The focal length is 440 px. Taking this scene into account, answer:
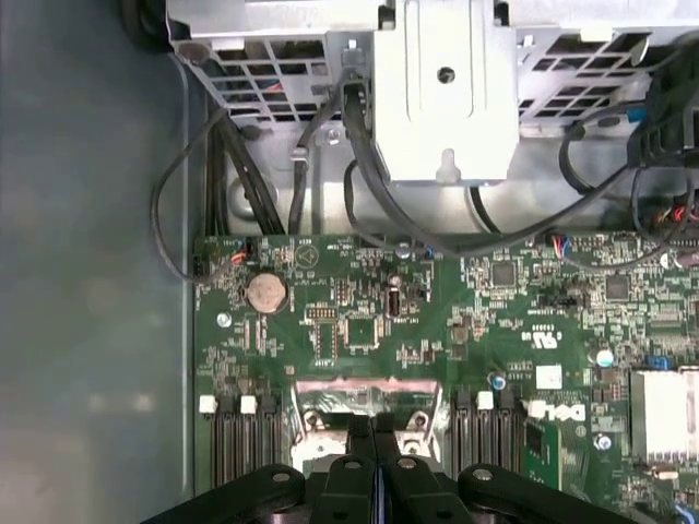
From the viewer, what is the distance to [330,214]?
0.796ft

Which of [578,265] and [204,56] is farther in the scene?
[578,265]

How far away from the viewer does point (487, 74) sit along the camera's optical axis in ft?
0.477

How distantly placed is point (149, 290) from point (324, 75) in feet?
0.391

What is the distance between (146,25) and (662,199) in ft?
0.848

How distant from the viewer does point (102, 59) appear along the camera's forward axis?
153 millimetres

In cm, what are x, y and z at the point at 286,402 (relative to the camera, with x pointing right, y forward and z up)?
(-3.1, 22.6, -7.1)

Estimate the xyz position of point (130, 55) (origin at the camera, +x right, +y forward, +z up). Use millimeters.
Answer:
(-87, 172, 85)

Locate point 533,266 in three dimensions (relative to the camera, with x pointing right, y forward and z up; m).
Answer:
(0.097, 0.224, 0.000)

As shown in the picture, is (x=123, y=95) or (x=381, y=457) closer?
(x=381, y=457)

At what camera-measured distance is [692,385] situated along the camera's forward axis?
0.690ft

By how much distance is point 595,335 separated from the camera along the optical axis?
0.221 metres

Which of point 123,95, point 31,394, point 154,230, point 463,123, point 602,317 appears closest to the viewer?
point 31,394

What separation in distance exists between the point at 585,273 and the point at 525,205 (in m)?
0.047

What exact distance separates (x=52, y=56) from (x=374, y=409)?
0.195m

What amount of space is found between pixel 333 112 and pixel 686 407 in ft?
0.739

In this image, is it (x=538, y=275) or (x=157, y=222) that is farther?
(x=538, y=275)

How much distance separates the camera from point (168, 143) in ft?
0.680

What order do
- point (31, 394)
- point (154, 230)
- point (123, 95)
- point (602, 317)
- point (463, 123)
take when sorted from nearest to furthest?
point (31, 394), point (463, 123), point (123, 95), point (154, 230), point (602, 317)

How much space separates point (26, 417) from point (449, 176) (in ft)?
0.469

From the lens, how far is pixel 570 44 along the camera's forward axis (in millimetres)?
159

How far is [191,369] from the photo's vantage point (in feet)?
0.747

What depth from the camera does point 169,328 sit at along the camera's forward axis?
0.208 meters
